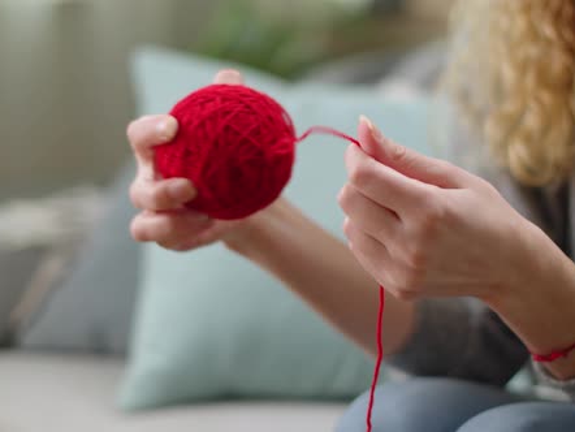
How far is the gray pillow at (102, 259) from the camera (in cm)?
136.2
